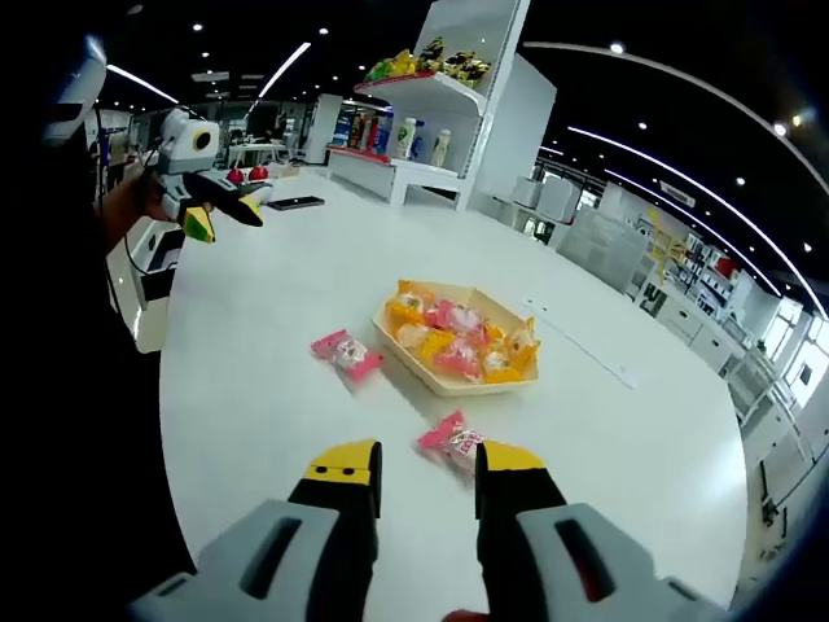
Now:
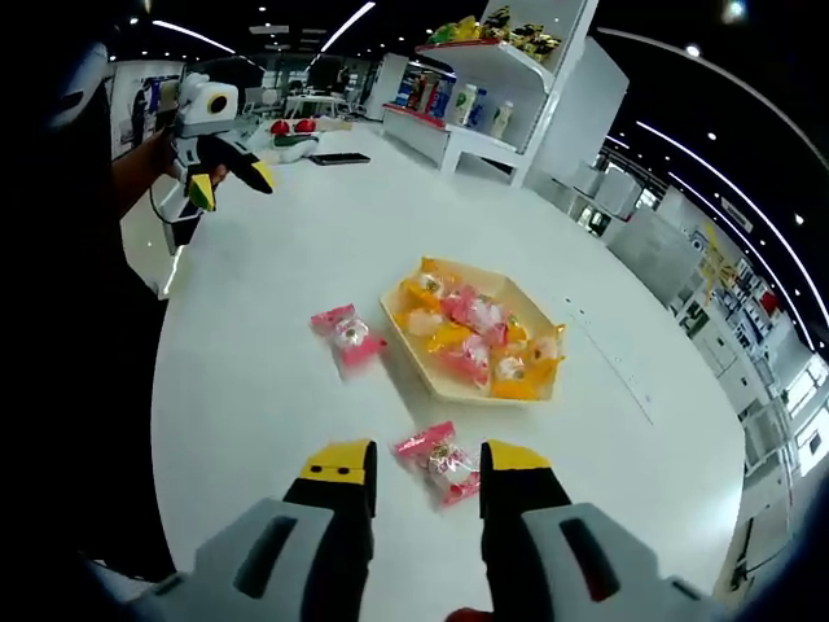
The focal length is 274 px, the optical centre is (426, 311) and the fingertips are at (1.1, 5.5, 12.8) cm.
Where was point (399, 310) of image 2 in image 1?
[390, 327]
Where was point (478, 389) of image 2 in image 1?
[472, 382]
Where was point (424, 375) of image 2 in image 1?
[427, 376]
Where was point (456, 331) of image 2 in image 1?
[442, 336]
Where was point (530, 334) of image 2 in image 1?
[505, 332]
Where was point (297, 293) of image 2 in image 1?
[287, 326]
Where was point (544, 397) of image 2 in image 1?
[531, 377]
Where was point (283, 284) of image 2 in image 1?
[273, 319]
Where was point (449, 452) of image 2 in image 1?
[466, 436]
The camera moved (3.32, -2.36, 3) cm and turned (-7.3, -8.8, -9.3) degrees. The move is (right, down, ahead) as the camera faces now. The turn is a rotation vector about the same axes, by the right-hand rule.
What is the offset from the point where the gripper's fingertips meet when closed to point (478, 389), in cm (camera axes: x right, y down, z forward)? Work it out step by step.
In image 1: (472, 382)
Lens distortion: small
Without the rotation = (472, 382) rotated by (7.3, 8.8, 9.3) degrees = (505, 358)
Parallax in y = 358 - 389 = -31 px
Pixels from centre = 358 - 311 = 47 px
Depth = (focal length * move down - pixels from centre * move ahead) / parallax = (274 * (-2.36) - 47 * 3) / (-31) = (-646.64 - 141) / (-31) = -787.64 / (-31) = 25.4 cm
Right of the camera: about 5.0 cm
Down from the camera: about 7.5 cm
Offset = (right, down, depth) - fingertips = (5.0, 7.5, 25.4) - (1.1, 5.5, 12.8) = (3.9, 2.0, 12.6) cm
Would the fingertips close on that exact spot? no
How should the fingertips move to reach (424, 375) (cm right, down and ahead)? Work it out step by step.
In image 1: (427, 376)
Lens distortion: small
Without the rotation = (427, 376) rotated by (7.3, 8.8, 9.3) degrees = (461, 343)
Parallax in x = 461 - 424 = 37 px
Pixels from centre = 461 - 426 = 35 px
Depth = (focal length * move right - pixels from centre * move ahead) / parallax = (274 * 3.32 - 35 * 3) / 37 = (909.68 - 105) / 37 = 804.68 / 37 = 21.7 cm
Right of the camera = (x - centre x) * depth / focal length = (424 - 426) * 21.7 / 274 = -0.2 cm
Down from the camera = (y - centre y) * depth / focal length = (375 - 311) * 21.7 / 274 = 5.1 cm
Offset = (right, down, depth) - fingertips = (-0.2, 5.1, 21.7) - (1.1, 5.5, 12.8) = (-1.3, -0.4, 8.9) cm
Would the fingertips close on that exact spot? no
